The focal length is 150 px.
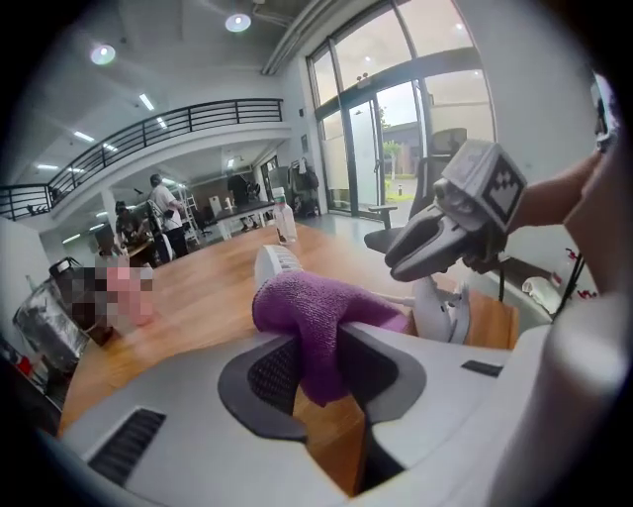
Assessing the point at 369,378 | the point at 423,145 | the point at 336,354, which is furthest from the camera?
the point at 423,145

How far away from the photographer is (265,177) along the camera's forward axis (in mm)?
4530

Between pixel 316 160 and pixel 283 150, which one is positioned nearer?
pixel 316 160

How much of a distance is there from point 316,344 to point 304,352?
0.043 feet

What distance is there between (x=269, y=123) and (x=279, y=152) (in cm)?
114.2

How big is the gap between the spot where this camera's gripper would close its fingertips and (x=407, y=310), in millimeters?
192

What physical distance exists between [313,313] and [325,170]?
389.2cm

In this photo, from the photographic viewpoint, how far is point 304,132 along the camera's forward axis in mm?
2992

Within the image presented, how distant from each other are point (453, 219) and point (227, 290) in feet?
1.49

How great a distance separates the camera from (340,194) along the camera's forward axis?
11.197 ft

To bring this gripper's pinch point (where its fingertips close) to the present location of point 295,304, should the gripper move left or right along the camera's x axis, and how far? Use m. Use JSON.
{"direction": "left", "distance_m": 0.022}

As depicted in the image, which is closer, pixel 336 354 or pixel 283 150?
pixel 336 354

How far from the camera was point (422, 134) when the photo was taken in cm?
152.5

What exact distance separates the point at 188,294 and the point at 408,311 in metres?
0.53

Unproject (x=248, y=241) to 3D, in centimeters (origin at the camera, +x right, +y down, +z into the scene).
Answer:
(-31.1, -3.6, 63.3)

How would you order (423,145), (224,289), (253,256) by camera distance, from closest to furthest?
(224,289) < (253,256) < (423,145)

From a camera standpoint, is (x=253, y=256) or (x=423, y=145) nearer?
(x=253, y=256)

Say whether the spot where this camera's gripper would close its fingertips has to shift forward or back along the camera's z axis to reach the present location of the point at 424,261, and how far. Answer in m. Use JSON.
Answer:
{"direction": "forward", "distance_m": 0.036}

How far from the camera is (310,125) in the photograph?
2.82 metres

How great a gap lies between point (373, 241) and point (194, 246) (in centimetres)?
413.1

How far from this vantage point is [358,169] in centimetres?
272.1

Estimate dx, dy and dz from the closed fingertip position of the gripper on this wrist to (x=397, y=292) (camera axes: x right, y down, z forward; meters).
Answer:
(0.147, 0.032, 0.158)

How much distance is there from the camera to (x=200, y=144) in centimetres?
234.8

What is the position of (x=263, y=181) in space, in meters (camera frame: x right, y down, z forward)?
(-1.830, -2.268, 4.602)

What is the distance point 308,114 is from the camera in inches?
106.14

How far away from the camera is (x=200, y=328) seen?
0.23m

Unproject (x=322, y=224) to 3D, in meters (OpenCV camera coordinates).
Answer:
(0.099, -0.519, 3.064)
